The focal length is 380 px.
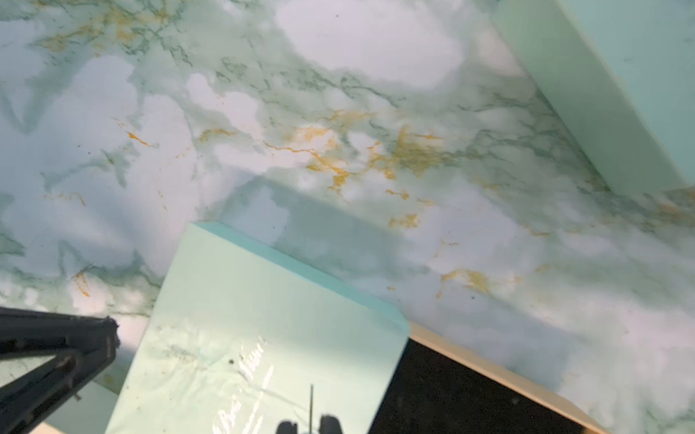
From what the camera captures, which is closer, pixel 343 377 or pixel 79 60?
pixel 343 377

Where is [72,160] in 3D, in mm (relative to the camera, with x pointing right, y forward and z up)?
(-137, 172, 27)

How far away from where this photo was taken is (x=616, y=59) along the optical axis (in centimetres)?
14.9

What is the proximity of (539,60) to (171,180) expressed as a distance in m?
0.169

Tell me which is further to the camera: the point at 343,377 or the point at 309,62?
the point at 309,62

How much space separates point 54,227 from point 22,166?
34 millimetres

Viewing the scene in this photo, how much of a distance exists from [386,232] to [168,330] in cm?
10.1

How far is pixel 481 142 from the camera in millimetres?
182

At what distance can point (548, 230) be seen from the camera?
0.182 meters

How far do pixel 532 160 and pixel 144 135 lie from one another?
0.588 feet

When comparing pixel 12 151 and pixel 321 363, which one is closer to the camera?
pixel 321 363

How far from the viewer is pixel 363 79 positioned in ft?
0.591

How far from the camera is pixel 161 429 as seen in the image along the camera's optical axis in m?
0.136

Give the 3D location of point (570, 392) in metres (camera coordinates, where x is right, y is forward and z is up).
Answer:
(0.094, 0.180, -0.072)

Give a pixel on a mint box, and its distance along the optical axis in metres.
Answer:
[226, 341], 0.139 metres

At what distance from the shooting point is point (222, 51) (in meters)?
0.177

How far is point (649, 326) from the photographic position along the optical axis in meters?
0.183

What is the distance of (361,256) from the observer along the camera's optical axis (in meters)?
0.177
